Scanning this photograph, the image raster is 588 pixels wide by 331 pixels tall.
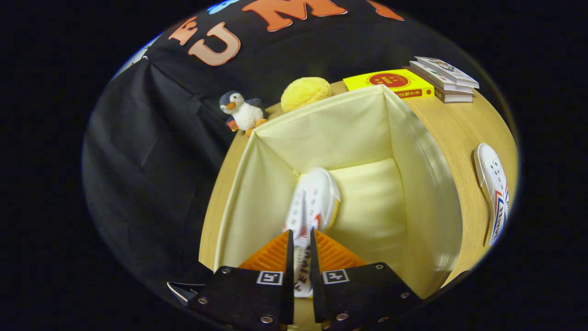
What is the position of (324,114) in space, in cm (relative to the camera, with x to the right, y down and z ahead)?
(3.1, -8.2, 17.4)

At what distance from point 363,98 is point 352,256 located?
0.18m

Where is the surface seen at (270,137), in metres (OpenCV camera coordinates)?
(-0.043, -0.060, 0.221)

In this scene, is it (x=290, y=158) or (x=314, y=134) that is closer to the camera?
(x=314, y=134)

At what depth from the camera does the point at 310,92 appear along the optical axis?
0.37 meters

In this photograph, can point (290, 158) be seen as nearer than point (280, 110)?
Yes

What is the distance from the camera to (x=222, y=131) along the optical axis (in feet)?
2.97

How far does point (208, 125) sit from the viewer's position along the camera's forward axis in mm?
836

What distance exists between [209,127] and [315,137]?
931 millimetres

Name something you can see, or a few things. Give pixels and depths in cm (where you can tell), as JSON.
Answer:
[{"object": "yellow book", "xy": [391, 82], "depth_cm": 31.2}, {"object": "yellow plush ball", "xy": [305, 93], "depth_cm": 37.1}, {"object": "pale yellow storage box", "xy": [414, 184], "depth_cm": 13.1}, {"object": "toy penguin", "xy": [241, 112], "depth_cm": 51.1}, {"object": "white shoe", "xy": [314, 200]}, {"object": "wooden table", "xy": [459, 123]}]

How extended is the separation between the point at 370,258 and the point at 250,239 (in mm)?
173

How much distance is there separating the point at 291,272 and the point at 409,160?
0.536 ft

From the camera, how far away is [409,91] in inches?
10.76

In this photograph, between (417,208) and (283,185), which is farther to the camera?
(283,185)

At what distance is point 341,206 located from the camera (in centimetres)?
24.1

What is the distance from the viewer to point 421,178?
10.5 cm

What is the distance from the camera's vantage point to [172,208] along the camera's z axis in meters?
0.63

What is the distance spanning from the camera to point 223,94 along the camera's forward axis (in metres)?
0.73
